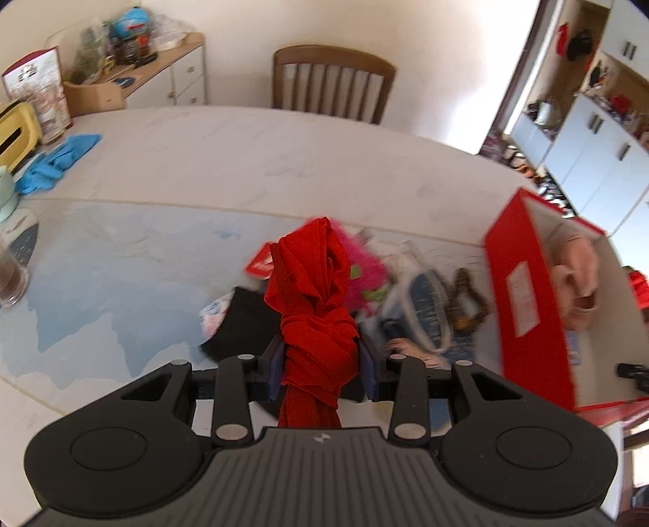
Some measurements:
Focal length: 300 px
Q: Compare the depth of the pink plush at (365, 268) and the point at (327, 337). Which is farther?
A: pink plush at (365, 268)
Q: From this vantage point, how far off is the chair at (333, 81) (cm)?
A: 98.8
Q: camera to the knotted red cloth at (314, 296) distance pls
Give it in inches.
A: 5.7
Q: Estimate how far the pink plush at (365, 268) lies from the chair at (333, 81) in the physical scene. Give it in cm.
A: 102.7
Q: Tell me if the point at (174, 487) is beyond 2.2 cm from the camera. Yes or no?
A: yes
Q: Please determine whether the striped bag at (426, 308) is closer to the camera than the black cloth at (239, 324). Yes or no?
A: no
